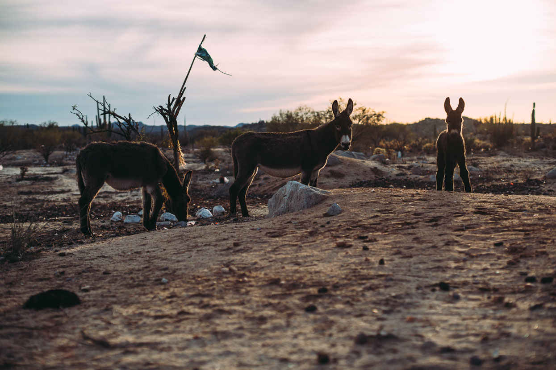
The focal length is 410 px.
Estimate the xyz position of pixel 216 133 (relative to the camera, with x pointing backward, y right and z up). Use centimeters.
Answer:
(-6350, -944, 797)

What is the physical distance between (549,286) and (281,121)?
31527 mm

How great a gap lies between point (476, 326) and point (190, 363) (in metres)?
2.03

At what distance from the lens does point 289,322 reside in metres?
3.23

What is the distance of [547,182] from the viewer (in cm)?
1352

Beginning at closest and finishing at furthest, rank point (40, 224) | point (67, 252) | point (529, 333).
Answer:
1. point (529, 333)
2. point (67, 252)
3. point (40, 224)

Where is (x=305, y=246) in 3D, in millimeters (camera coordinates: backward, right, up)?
(-5203, 342, -771)

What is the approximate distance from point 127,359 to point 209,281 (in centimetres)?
150

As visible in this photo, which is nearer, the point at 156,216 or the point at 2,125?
the point at 156,216

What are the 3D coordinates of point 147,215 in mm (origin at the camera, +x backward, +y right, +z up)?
(-8672, -2737, -631)

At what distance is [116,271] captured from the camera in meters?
4.97

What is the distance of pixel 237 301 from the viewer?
372cm

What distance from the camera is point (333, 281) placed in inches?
158

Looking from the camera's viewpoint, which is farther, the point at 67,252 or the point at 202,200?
the point at 202,200

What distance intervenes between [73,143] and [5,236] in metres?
38.6

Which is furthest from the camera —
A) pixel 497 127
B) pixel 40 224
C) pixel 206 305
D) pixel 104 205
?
pixel 497 127

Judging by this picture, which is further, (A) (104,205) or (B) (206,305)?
(A) (104,205)

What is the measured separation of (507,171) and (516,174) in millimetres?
978

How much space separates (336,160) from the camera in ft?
55.1

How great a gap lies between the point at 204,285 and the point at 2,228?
7565mm

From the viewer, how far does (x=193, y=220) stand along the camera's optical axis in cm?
1020

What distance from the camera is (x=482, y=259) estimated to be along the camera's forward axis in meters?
4.29

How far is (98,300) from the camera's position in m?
4.03
